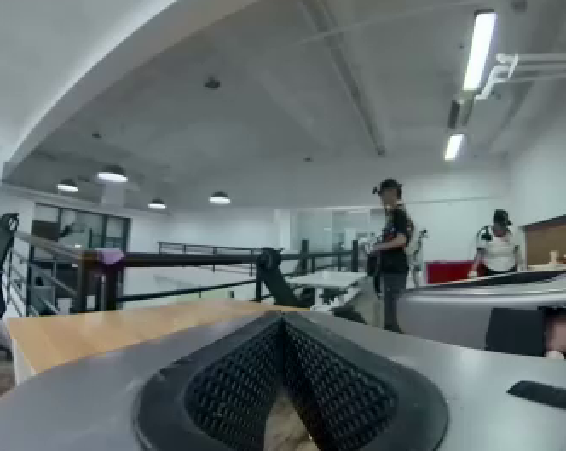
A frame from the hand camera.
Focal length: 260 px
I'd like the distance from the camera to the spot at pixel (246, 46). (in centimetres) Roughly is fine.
261 cm.
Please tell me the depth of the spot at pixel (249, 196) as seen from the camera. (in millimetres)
6288 mm.
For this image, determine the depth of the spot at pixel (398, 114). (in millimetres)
3961 mm.
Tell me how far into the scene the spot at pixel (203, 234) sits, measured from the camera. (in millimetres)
6531 mm.
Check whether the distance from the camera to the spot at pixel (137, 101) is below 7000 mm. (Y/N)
Y.
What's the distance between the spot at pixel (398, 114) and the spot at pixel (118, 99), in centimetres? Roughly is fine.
476 cm.
